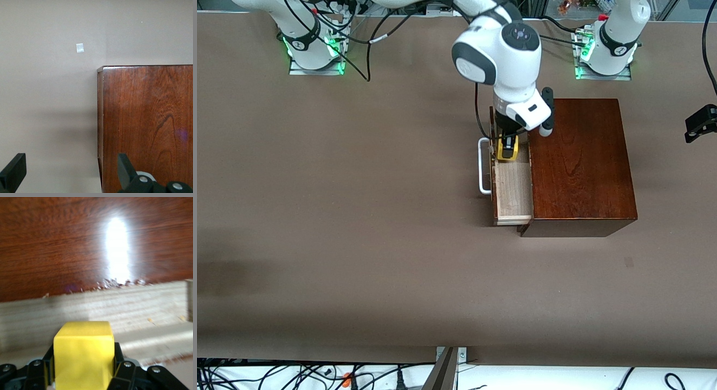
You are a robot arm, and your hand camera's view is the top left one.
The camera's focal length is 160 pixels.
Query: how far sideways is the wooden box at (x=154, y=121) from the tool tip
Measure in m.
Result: Close to 0.183 m to the right.
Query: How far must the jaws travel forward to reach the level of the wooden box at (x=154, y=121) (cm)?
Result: Still 20.2 cm.
